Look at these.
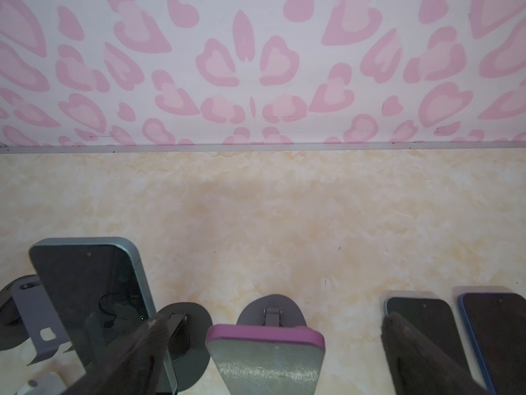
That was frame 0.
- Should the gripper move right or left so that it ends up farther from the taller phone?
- Right
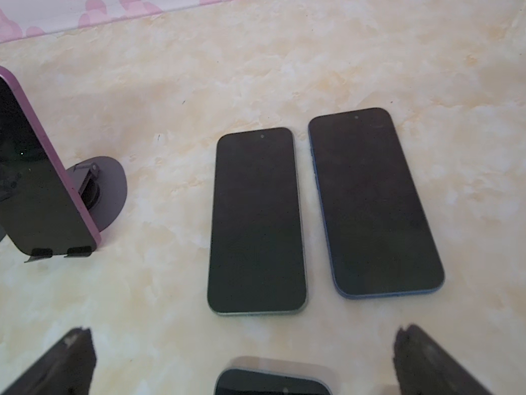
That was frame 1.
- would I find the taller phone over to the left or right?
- Right
